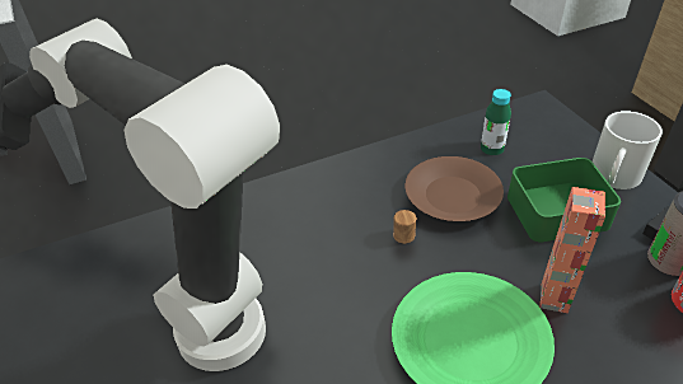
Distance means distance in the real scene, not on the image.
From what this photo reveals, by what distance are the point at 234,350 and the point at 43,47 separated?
1.579 ft

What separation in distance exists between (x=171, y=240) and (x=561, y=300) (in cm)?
60.6

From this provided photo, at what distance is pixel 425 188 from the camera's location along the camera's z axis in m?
1.025

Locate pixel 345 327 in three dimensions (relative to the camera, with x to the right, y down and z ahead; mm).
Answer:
(6, 191, 823)

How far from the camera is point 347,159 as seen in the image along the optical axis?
1101 mm

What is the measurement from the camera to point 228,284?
0.697 m

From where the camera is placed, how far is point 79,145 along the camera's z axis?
2747 mm

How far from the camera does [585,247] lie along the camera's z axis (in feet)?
2.405

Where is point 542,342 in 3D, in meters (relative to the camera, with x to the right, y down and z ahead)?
(0.270, 0.202, 0.771)

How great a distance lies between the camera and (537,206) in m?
0.984

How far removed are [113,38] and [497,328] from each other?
0.681 meters

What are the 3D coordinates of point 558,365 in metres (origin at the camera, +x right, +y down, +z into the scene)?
(0.290, 0.231, 0.761)

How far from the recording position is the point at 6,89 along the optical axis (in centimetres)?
91.4

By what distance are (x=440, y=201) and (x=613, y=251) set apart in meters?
0.286

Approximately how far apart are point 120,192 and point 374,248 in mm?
1838

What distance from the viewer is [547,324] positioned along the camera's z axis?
78.7 cm

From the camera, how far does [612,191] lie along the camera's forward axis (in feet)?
3.046
